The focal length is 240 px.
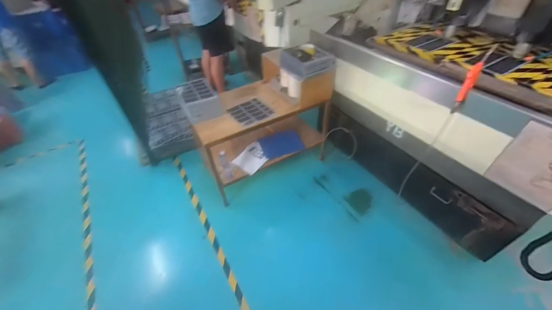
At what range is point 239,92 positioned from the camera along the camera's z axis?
1710 millimetres

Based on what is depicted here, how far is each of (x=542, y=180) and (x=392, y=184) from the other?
77.5 cm

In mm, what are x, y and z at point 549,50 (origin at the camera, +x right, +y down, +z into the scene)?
(1311, -500, 1139)

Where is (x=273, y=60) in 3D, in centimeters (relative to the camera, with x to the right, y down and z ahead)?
(-2.0, -62.4, 156.1)

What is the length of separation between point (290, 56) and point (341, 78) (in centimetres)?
34.0

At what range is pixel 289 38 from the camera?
6.933 feet

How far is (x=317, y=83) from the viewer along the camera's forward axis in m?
1.435

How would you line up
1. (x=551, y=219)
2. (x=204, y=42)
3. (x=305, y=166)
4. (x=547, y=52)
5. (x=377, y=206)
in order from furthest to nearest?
(x=204, y=42), (x=305, y=166), (x=377, y=206), (x=547, y=52), (x=551, y=219)

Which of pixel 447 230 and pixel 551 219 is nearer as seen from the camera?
pixel 551 219

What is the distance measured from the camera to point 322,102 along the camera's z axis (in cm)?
158.4

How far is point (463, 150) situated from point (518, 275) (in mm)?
801

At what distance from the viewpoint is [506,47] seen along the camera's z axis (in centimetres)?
135.5

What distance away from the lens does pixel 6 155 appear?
71.31 inches

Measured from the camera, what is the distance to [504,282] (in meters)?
1.229

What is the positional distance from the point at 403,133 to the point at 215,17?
2.042 meters

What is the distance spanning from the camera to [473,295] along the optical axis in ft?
4.323

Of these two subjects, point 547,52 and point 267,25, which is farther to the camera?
point 267,25

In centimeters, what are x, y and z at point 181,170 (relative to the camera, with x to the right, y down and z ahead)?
(-77.6, 12.5, 194.7)

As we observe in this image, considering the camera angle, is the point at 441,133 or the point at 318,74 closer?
the point at 441,133

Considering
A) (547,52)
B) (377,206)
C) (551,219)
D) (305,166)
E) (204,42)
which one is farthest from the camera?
(204,42)

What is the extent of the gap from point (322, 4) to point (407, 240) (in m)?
1.992

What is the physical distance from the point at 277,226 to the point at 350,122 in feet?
3.365

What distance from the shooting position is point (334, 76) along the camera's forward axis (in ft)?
4.913
